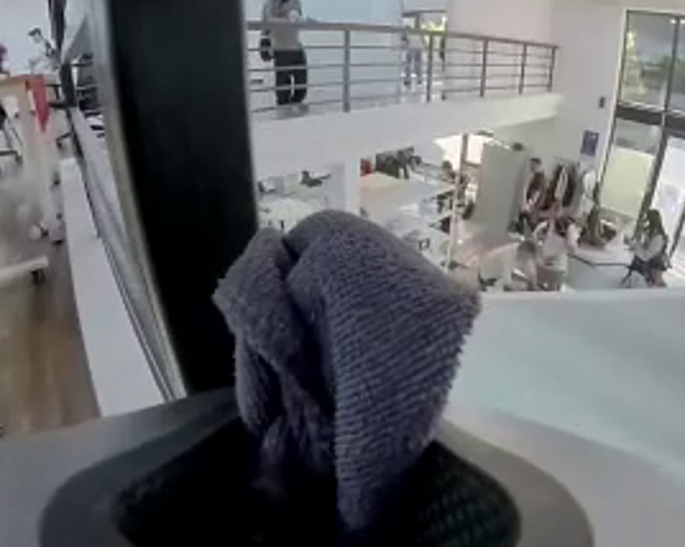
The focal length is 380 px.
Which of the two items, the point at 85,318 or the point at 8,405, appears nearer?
the point at 8,405

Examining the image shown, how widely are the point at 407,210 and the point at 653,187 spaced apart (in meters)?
4.710

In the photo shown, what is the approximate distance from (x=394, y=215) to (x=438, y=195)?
3.233 feet

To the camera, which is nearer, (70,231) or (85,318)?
(85,318)

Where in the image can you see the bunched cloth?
(341, 336)

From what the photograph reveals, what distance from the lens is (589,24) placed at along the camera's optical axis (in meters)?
5.224

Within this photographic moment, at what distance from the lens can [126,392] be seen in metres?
0.743

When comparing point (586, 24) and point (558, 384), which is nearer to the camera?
point (558, 384)

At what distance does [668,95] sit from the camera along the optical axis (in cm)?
494.3

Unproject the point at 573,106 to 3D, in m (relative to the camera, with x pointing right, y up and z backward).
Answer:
(4.260, 2.903, -6.064)

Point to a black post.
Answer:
(185, 80)

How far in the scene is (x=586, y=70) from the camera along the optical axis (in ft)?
18.481

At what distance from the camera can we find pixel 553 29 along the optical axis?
575.7 cm

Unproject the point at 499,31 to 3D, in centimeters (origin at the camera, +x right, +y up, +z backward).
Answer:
(237.2, 346.3, -480.5)

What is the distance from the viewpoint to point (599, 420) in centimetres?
149.1

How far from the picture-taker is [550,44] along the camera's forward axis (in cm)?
564.8

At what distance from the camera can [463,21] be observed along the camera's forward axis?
13.916 feet

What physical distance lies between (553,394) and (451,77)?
13.851ft

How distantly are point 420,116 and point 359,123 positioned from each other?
91.9cm
